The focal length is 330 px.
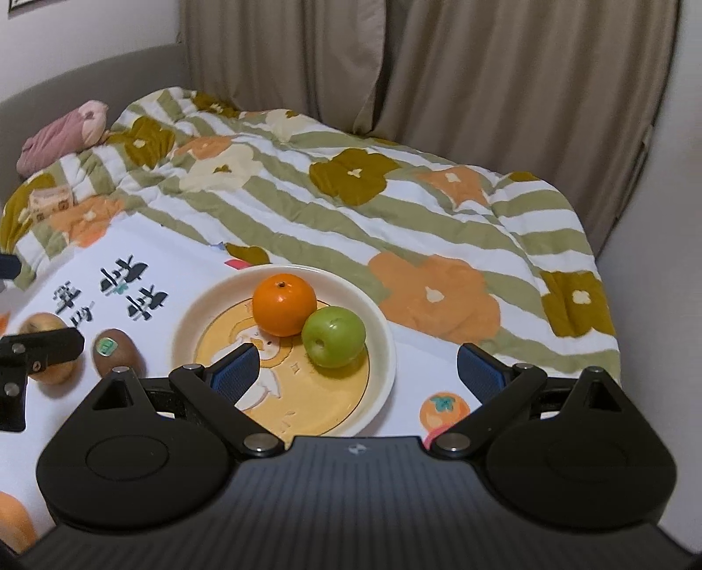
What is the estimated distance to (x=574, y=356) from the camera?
51.4 centimetres

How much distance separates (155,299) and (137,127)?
1076 mm

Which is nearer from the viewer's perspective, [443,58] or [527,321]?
[527,321]

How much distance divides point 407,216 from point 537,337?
409 mm

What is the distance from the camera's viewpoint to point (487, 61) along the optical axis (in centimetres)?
91.8

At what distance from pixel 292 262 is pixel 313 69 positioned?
0.96 meters

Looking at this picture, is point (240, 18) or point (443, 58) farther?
point (240, 18)

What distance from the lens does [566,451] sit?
0.05m

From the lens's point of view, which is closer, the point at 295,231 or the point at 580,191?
the point at 295,231

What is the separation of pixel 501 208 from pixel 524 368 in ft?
3.18

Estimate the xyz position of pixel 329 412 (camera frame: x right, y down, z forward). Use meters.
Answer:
(-0.021, 0.118, 0.255)

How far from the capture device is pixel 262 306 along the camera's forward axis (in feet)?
0.95

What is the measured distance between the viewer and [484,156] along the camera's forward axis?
1154 millimetres

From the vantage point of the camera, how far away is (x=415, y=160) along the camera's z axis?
1117mm

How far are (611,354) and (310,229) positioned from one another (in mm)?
717

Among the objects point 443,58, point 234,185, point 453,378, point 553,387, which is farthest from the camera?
point 443,58

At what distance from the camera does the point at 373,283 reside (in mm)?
634

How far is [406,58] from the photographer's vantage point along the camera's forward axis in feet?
3.19

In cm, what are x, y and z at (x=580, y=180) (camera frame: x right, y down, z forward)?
(88.7, -35.7, 102.7)

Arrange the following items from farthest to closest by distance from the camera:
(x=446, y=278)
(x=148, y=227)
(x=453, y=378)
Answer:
(x=446, y=278) → (x=148, y=227) → (x=453, y=378)

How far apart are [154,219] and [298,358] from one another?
701 millimetres

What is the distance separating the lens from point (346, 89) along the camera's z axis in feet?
3.50

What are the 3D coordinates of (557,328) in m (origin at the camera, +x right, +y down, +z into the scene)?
(0.428, 0.121, 0.591)
